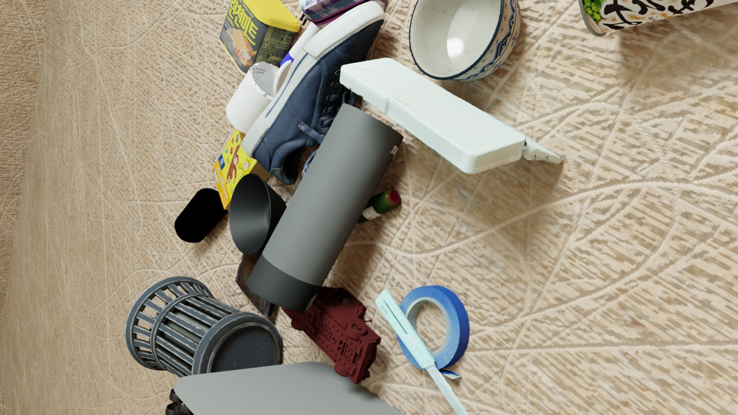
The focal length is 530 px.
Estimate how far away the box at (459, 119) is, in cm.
50.3
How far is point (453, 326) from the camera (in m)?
0.577
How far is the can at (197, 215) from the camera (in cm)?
97.2
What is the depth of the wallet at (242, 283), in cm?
84.5
